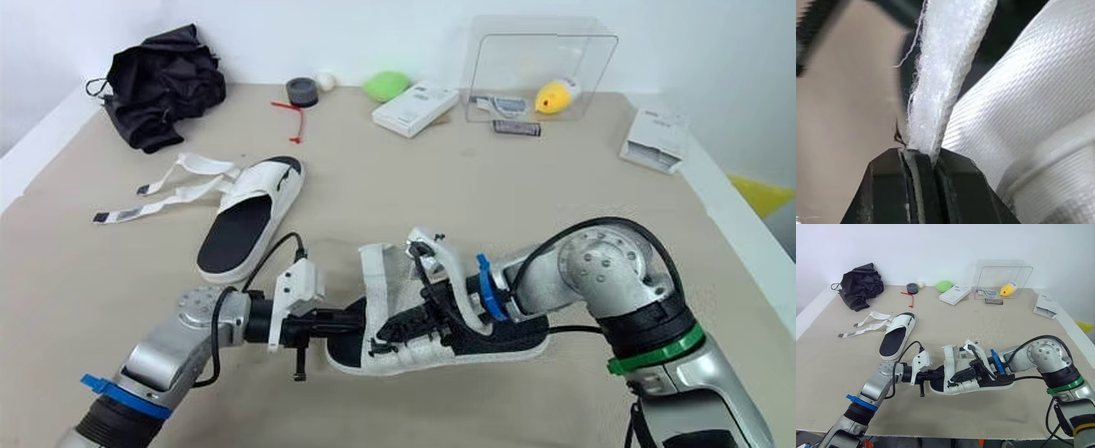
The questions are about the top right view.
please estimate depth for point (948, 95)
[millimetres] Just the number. 85
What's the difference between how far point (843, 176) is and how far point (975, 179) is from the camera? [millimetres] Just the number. 115
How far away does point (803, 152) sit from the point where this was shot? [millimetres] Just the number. 214
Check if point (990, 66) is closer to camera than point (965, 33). No
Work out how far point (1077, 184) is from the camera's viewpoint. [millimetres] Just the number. 78
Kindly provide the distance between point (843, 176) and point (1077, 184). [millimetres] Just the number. 136
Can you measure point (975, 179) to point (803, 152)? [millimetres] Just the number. 159
